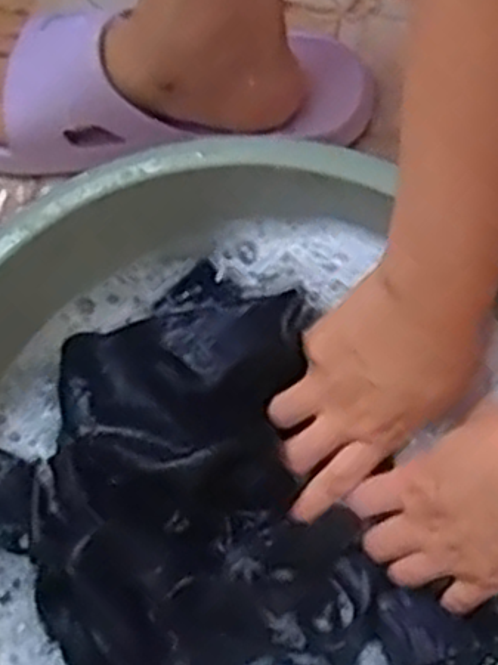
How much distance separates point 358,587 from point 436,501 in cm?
6.1

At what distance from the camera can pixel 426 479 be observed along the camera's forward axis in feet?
1.574

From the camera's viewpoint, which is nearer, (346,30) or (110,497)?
(110,497)

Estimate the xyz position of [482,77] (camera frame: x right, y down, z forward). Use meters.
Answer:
(0.086, -0.094, 0.358)

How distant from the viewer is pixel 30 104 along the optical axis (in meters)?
0.603

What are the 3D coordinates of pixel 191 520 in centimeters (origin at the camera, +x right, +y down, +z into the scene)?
(-2.8, 9.2, 49.8)

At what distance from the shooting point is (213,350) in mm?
520

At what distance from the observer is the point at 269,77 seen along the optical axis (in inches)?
22.81

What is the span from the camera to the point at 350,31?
25.57 inches

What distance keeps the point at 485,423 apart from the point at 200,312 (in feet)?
0.524

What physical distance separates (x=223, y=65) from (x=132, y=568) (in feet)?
0.901

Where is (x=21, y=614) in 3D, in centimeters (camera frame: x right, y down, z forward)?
(-11.1, 13.9, 50.7)

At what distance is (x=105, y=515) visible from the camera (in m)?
0.493

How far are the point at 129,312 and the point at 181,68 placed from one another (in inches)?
5.50

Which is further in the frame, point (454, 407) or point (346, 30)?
point (346, 30)

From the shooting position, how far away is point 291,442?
0.523 meters

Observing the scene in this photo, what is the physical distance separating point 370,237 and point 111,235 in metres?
0.169

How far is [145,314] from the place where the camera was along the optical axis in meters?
0.550

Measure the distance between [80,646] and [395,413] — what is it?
0.618 ft

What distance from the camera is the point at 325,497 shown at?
517mm
